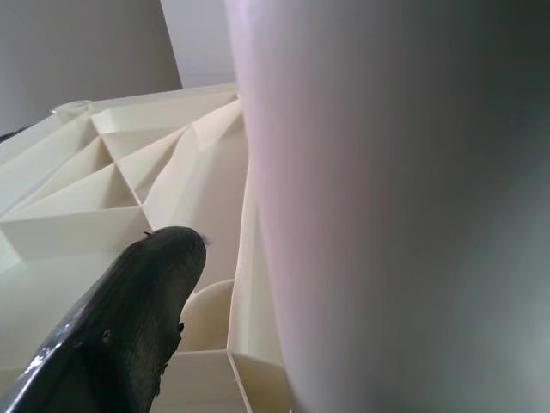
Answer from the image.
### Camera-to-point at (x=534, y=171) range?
3.1 inches

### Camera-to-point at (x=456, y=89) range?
3.1 inches

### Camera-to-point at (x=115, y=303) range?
2.4 inches

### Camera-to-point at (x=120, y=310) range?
2.5 inches

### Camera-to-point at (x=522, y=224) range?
3.1 inches

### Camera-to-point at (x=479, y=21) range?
3.0 inches

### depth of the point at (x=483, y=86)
3.1 inches

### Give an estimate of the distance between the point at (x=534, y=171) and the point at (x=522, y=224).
0.5 inches

